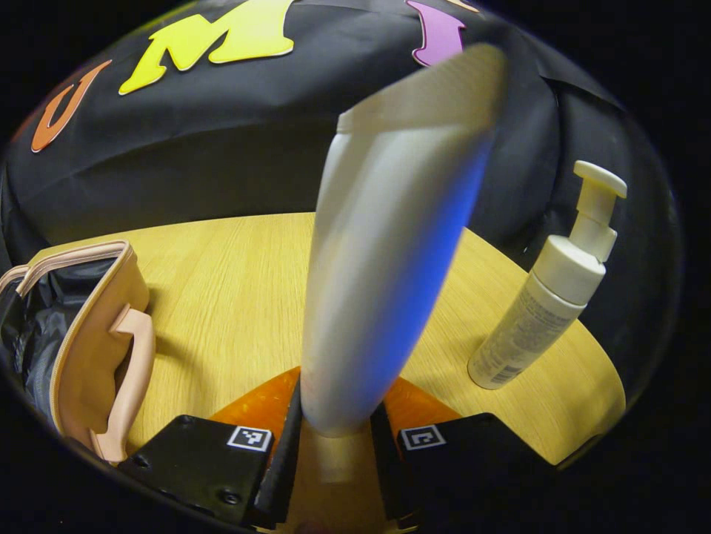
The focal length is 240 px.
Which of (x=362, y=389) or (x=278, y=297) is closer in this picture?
(x=362, y=389)

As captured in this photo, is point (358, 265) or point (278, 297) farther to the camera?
point (278, 297)

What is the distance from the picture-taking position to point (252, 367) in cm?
14.5

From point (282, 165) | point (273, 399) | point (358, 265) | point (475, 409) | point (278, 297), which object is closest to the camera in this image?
point (358, 265)

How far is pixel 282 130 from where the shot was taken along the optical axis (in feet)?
0.962

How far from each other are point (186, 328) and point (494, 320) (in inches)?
11.71

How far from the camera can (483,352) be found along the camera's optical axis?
0.143 metres

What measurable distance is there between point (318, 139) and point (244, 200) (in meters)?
0.168

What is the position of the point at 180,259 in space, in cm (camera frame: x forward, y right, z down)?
(24.7, -23.0, -1.2)

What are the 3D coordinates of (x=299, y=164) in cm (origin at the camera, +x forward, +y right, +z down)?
(33.9, -8.8, -18.8)

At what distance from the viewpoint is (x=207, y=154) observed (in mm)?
276

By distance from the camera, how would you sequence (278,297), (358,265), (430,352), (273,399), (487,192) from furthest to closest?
(487,192) > (278,297) > (430,352) > (273,399) > (358,265)

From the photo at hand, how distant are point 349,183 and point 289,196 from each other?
0.350 m

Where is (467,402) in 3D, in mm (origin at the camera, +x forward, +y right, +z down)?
(131, 84, 111)

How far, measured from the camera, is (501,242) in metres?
0.558

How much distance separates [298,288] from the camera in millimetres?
228

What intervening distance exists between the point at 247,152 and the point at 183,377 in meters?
0.350

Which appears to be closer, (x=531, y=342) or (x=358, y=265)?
(x=358, y=265)

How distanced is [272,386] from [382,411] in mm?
60

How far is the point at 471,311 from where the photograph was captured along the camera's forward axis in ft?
0.720

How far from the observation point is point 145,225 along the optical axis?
303 millimetres

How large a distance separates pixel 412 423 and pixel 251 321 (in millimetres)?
158

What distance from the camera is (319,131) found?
0.312 meters
